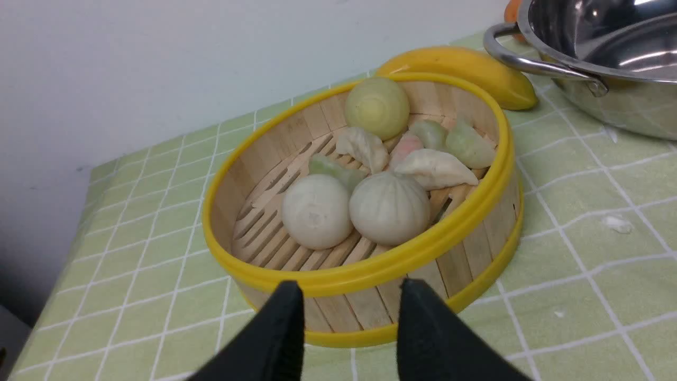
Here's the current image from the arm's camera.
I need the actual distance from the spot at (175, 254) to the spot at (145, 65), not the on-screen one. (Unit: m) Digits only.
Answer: 0.238
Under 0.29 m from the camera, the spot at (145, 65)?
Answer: no
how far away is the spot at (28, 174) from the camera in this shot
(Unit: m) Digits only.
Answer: 0.597
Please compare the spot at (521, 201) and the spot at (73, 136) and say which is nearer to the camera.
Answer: spot at (521, 201)
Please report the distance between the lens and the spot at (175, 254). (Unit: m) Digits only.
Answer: 0.407
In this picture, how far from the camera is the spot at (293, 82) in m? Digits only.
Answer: 0.553
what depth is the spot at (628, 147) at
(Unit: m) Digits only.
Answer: 0.331
